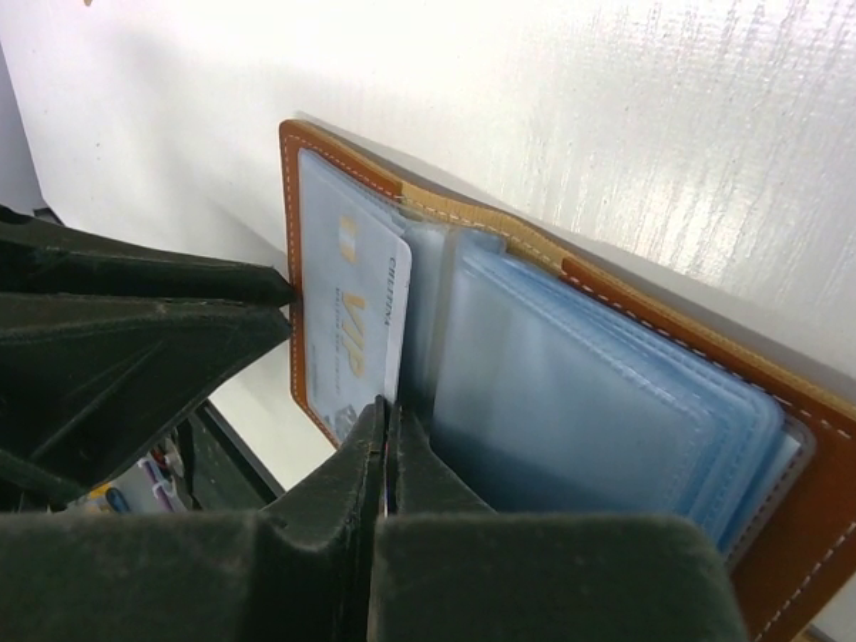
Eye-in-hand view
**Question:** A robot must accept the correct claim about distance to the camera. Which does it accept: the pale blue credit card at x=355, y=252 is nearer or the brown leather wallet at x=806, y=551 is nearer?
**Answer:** the brown leather wallet is nearer

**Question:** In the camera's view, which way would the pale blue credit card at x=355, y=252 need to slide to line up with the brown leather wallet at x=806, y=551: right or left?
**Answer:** right

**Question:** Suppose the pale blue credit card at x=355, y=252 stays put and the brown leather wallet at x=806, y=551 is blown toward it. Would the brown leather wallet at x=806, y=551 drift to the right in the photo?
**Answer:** no

